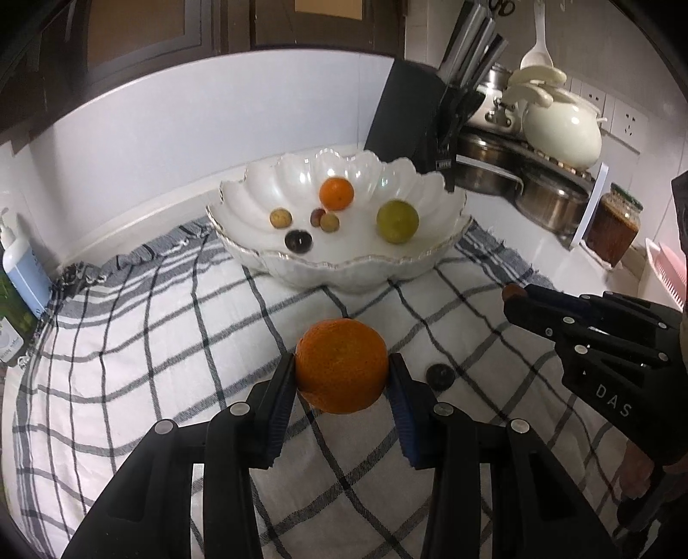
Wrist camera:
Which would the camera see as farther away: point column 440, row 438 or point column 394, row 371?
Point column 394, row 371
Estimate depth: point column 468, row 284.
Approximately 26 centimeters
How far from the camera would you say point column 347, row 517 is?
Approximately 12 centimeters
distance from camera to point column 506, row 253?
Approximately 30 centimeters
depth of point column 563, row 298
Approximately 12 centimeters
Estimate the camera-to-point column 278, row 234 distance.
Approximately 31 centimeters
